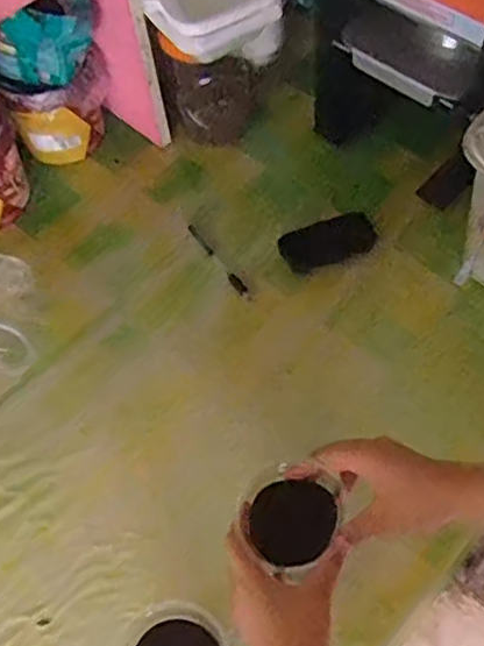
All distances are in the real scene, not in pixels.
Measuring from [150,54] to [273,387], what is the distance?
0.416 meters

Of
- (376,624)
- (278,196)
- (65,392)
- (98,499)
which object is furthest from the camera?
(278,196)

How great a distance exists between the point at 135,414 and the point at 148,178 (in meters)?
0.323

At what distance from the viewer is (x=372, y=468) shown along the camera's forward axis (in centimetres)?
53.3

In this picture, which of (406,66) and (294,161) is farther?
(294,161)

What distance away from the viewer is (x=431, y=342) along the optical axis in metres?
0.745

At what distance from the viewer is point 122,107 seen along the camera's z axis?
0.938 meters

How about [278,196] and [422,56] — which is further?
[278,196]

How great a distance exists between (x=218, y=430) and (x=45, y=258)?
1.062ft

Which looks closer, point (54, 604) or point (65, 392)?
point (54, 604)

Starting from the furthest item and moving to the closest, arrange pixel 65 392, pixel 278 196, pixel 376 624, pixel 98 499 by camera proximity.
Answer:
pixel 278 196 > pixel 65 392 > pixel 98 499 > pixel 376 624

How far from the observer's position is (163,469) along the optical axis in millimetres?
718

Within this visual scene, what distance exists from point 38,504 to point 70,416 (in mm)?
98

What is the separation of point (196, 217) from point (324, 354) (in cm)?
24.6

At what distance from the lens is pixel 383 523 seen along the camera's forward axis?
0.533 metres

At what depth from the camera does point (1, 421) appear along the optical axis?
754 millimetres

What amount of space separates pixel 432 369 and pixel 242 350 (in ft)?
0.679

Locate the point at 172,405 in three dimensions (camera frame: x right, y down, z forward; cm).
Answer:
(-7.4, 8.9, 75.1)

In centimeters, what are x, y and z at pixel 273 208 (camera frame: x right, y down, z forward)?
(4.0, -14.2, 85.4)

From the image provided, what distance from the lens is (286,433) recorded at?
726 millimetres

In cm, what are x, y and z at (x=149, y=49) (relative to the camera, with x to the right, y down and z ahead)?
(-10.8, -31.9, 80.4)

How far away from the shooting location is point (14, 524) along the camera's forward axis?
685mm

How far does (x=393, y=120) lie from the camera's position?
783 millimetres
